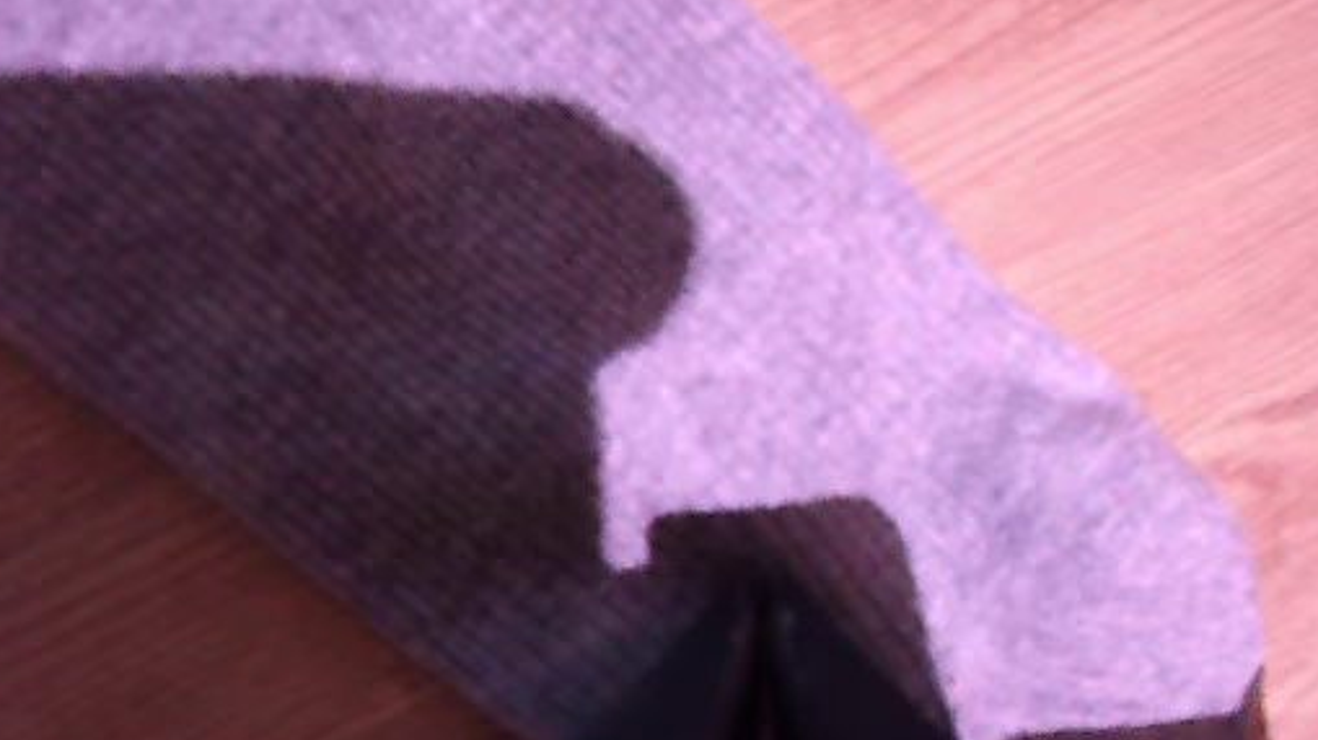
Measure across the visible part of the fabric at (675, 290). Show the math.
Actual size ≈ 8.1 cm
Edge pixels: (355, 604), (851, 118)
Apparent size = √((851 − 355)² + (604 − 118)²) = 694 px
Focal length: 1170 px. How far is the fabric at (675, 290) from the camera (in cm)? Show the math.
Distance from the camera = focal length × actual size ÷ apparent size = 1170 × 8.1 ÷ 694 = 13.7 cm
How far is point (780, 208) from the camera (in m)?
0.141
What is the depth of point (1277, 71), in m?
0.164
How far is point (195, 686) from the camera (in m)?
0.121
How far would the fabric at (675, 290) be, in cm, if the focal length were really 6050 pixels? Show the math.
Distance from the camera = focal length × actual size ÷ apparent size = 6050 × 8.1 ÷ 694 = 70.6 cm
